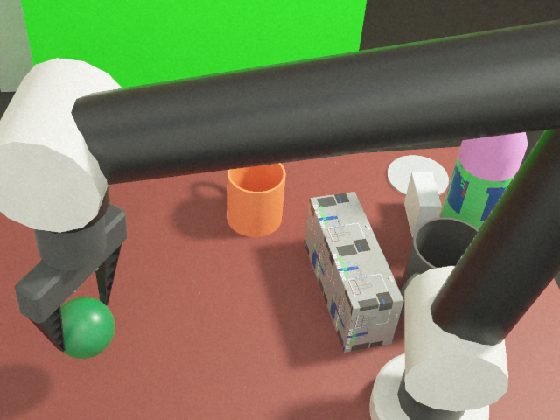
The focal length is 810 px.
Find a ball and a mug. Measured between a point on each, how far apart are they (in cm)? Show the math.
Ball: at (87, 327), depth ≈ 84.7 cm
Mug: at (255, 206), depth ≈ 105.7 cm
Difference in the image plane ≈ 21.3 cm
Depth difference = 105.7 - 84.7 = 21.0 cm
Straight-line distance = √(difference in the image plane² + depth difference²) = √(21.3² + 21.0²) = 29.9 cm
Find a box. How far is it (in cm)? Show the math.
Location: (352, 272)
Edge pixels: (326, 196), (380, 345)
Size in pixels = √((380 - 326)² + (345 - 196)²) = 158 px
Real size ≈ 19.9 cm
Depth = focal length × real size / size in pixels = 810 × 19.9 / 158 = 102.0 cm
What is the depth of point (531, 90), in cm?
55.2
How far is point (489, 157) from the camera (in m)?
0.962
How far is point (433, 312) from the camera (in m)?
0.785
